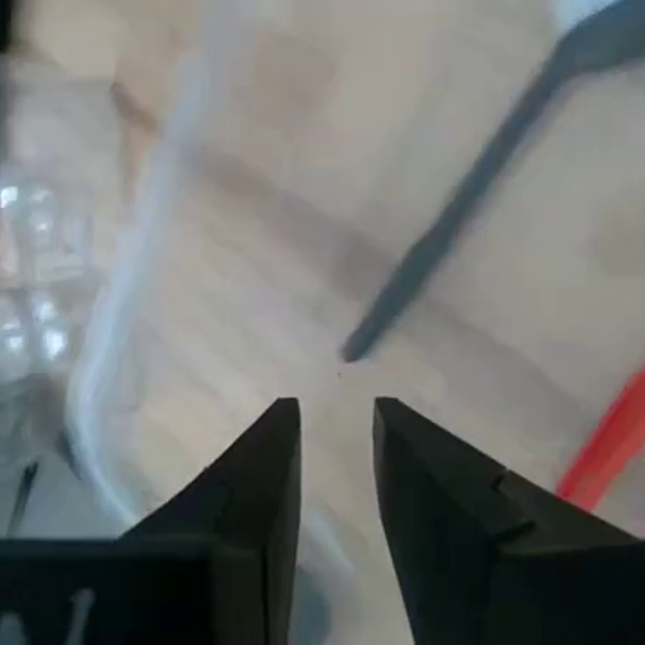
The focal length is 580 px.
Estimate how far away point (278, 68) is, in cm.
29.8
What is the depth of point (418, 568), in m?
0.081
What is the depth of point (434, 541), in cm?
7.5
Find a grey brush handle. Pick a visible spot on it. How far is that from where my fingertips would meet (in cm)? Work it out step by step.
Where the fingertips would meet: pixel (341, 429), depth ≈ 11.0 cm
Grey brush handle: pixel (429, 251), depth ≈ 27.2 cm
Forward = object depth − fingertip depth = 27.2 − 11.0 = 16.2 cm
Right of the fingertips ≈ 5.6 cm
Down from the fingertips ≈ -5.5 cm
Distance = √(forward² + right² + down²) = √(16.2² + 5.6² + (-5.5)²) = 18.0 cm
